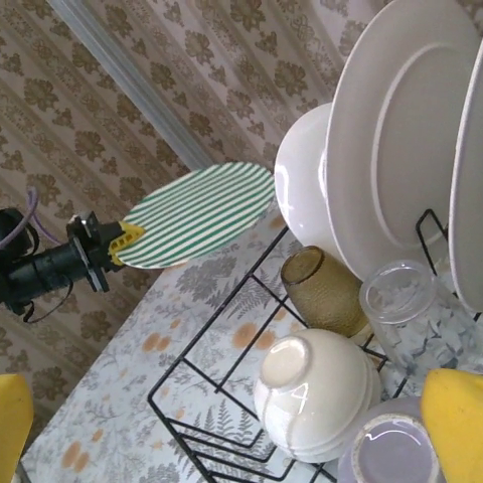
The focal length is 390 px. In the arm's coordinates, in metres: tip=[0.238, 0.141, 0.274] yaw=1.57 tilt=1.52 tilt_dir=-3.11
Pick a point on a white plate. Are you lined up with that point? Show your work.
White plate: at (397, 101)
Spot straight below the gripper: below the image
Offset right in the image ~ 0.123 m
Offset up in the image ~ 0.241 m
Image right, in the arm's axes = (cos(yaw), sin(yaw)) = (cos(1.57), sin(1.57)) = (0.001, 1.000)
Image up, in the arm's axes = (-sin(yaw), cos(yaw)) = (-1.000, 0.001)
Move = offset right * image right + offset up * image up = 0.123 * (0.001, 1.000) + 0.241 * (-1.000, 0.001) = (-0.241, 0.123) m
Goal = tip + move = (0.238, 0.141) + (-0.241, 0.123) = (-0.003, 0.264) m
Length of the move = sqrt((-0.241)**2 + 0.123**2) = 0.271 m
Lined up (within 0.02 m)? 0.271 >= 0.02, so no
